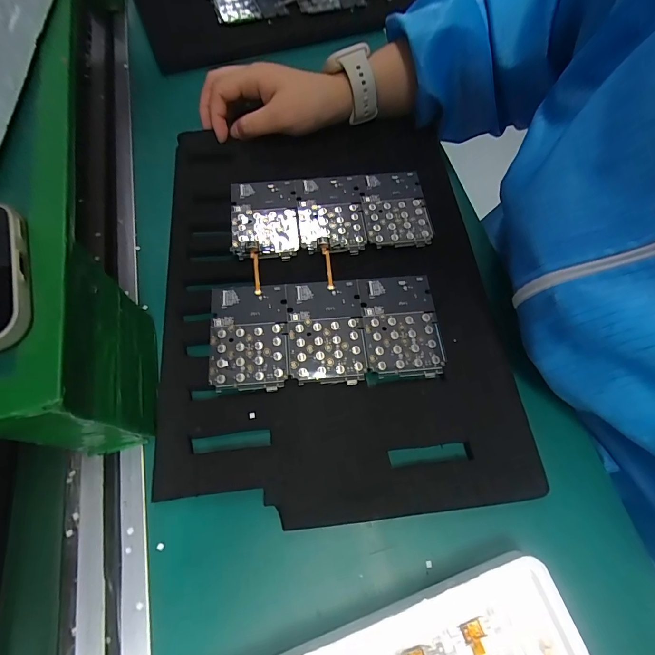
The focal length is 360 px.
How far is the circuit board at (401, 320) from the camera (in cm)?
27.1
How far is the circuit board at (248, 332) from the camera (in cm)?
26.5
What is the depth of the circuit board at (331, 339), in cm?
26.6
